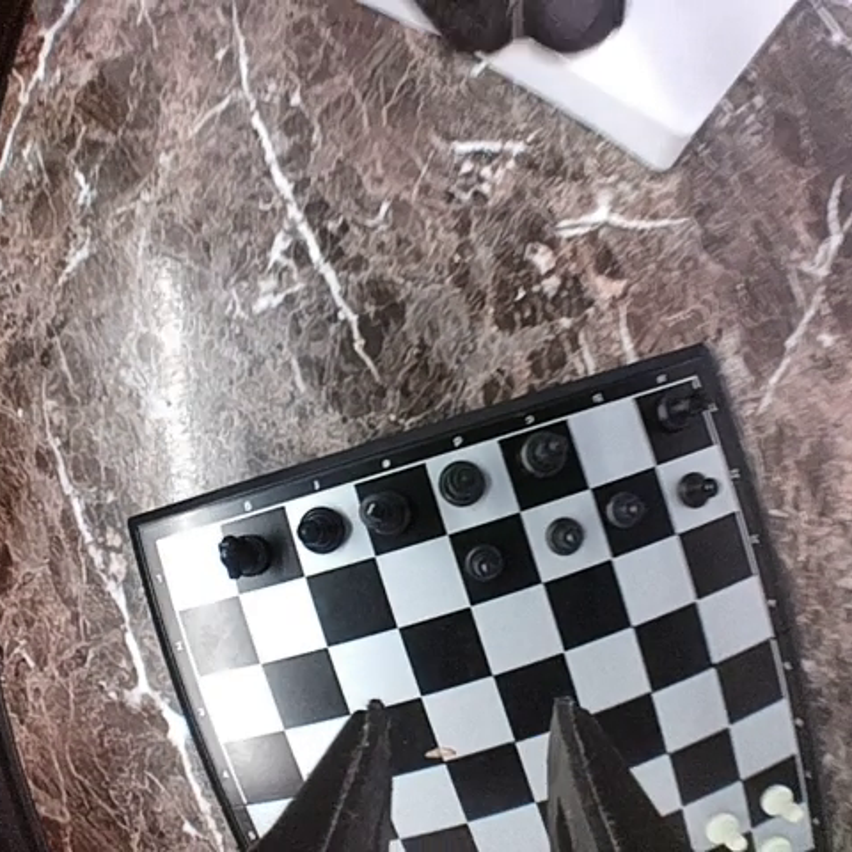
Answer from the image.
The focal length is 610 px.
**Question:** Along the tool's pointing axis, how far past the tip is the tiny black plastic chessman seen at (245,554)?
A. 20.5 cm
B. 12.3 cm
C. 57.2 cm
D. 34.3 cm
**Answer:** B.

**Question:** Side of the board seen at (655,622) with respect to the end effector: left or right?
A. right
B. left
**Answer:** A.

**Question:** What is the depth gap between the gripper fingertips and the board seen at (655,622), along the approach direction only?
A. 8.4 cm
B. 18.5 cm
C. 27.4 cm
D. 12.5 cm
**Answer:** D.

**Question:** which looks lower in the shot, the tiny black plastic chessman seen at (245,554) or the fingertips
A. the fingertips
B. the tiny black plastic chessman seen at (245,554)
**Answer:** A.

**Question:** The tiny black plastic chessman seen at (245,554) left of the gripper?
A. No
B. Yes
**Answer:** B.

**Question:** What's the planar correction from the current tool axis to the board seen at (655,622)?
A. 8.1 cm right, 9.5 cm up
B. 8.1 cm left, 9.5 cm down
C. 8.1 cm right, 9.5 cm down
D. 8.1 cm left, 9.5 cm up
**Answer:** C.

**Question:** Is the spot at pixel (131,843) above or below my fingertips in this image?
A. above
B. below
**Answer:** B.

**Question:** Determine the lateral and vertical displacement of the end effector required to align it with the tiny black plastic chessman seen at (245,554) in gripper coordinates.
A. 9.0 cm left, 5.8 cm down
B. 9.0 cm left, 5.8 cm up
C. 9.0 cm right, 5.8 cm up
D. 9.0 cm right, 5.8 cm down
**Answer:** A.

